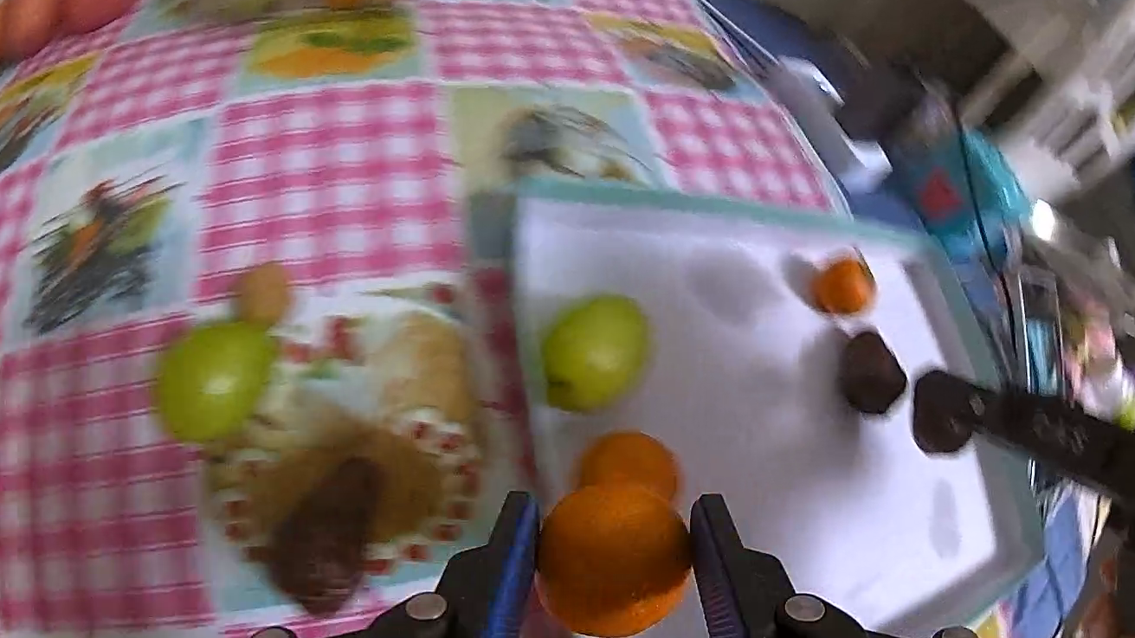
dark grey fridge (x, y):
not visible
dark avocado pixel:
(873, 372)
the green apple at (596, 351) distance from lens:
0.174 metres
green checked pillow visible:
no
